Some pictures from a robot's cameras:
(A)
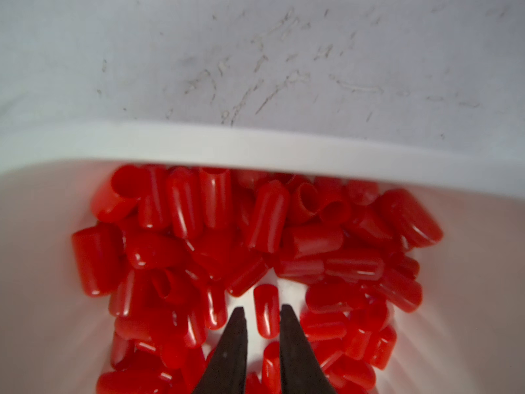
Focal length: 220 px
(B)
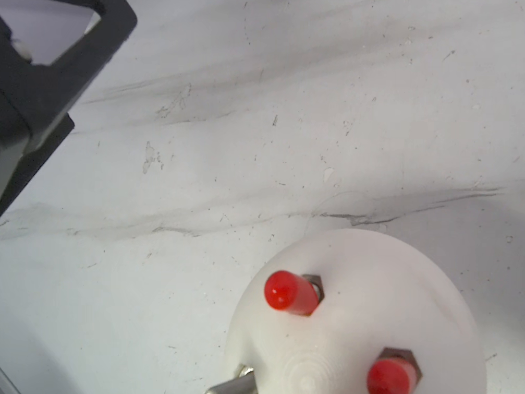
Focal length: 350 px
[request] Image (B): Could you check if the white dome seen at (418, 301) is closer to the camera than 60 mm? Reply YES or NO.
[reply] NO
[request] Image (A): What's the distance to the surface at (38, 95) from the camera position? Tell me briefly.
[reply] The distance from the camera to the surface at (38, 95) is 91 mm.
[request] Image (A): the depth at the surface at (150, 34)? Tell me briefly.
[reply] Looking through the camera, the surface at (150, 34) is about 87 mm away.
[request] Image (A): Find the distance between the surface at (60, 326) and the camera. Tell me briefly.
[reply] Looking through the camera, the surface at (60, 326) is about 78 mm away.
